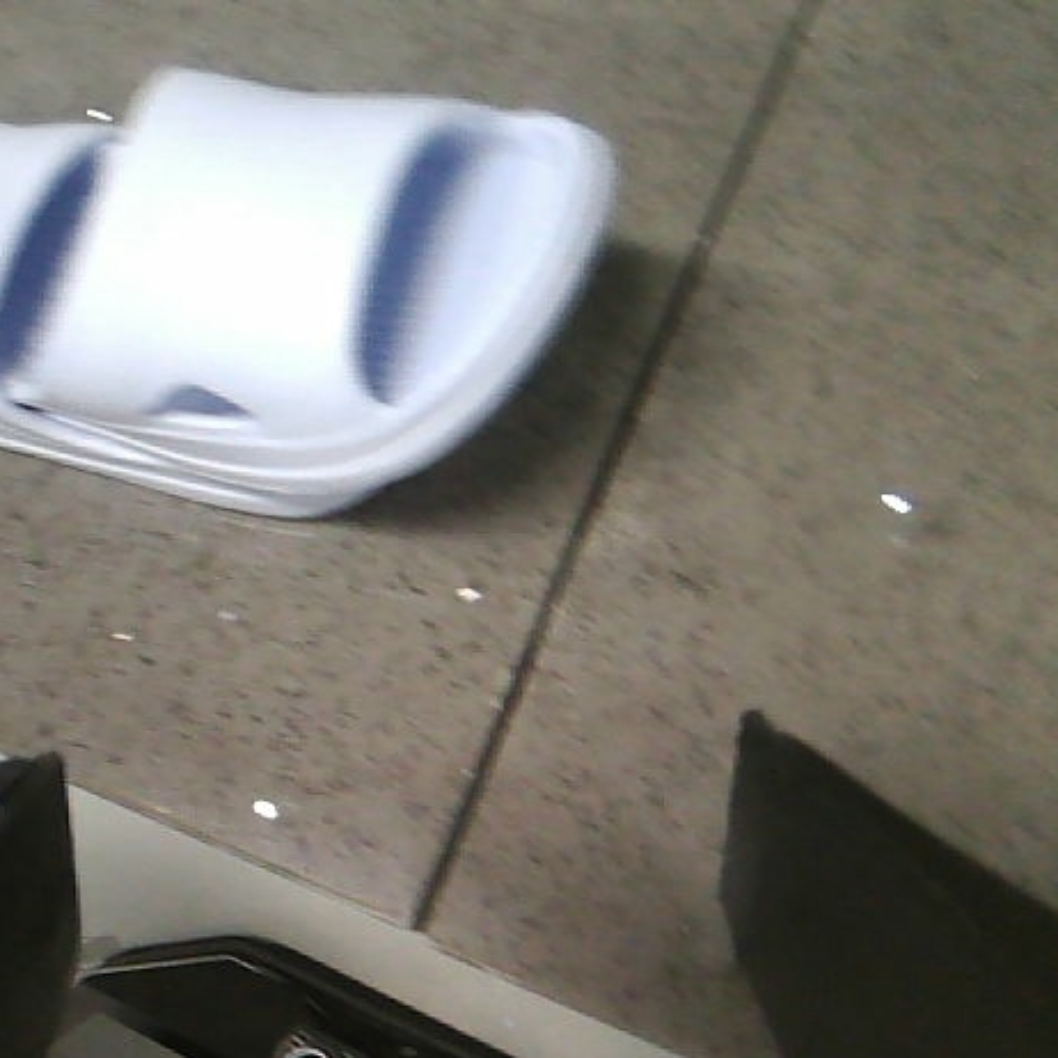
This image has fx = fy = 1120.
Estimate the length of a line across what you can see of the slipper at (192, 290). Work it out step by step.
Real span ~ 11.7 cm
Endpoints: (170, 492), (217, 75)
Apparent span = sqrt((217 - 170)**2 + (492 - 75)**2) = 420 px
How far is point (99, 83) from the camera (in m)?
0.420
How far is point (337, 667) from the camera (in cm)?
31.5
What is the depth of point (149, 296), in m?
0.274
